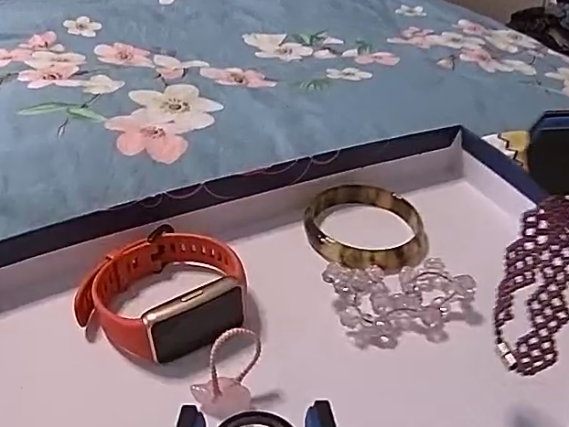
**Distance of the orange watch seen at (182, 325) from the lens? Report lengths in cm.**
21.5cm

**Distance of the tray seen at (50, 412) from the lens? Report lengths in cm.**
20.3cm

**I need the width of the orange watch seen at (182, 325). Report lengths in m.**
0.067m

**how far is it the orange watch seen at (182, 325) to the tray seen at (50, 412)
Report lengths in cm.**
6.2cm

